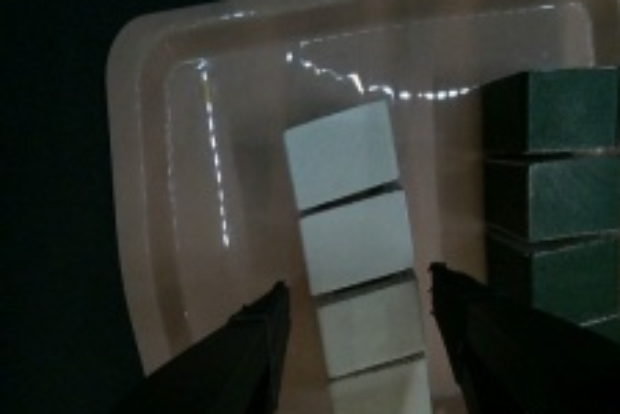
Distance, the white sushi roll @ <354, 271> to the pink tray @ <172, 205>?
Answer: 80 mm
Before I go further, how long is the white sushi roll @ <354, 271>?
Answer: 33 mm
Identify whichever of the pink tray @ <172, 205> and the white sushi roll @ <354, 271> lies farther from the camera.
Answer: the pink tray
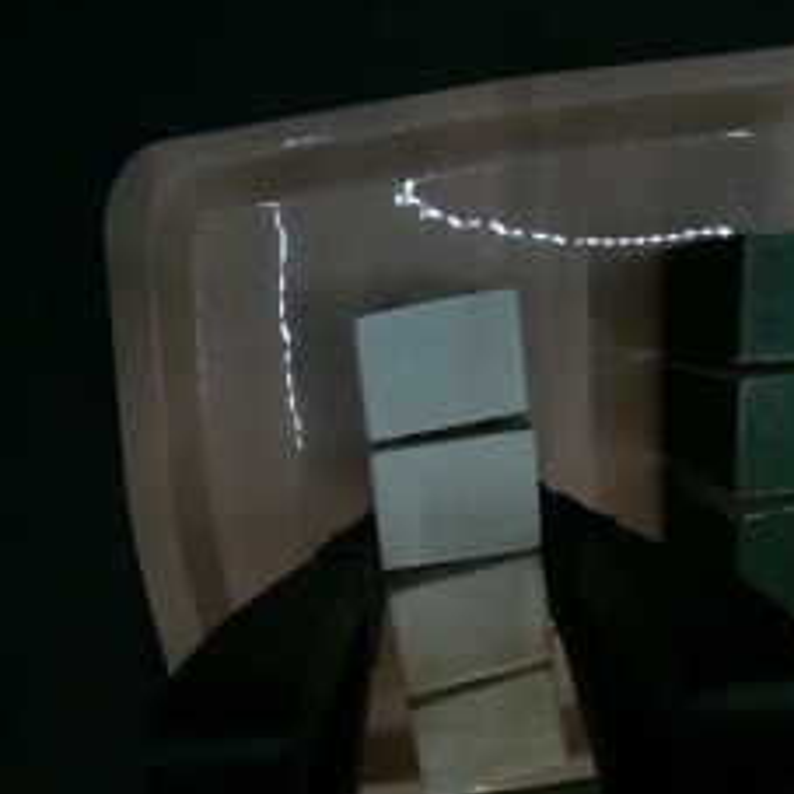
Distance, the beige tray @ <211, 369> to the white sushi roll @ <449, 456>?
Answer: 75 mm
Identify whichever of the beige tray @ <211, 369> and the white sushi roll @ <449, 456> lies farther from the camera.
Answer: the beige tray
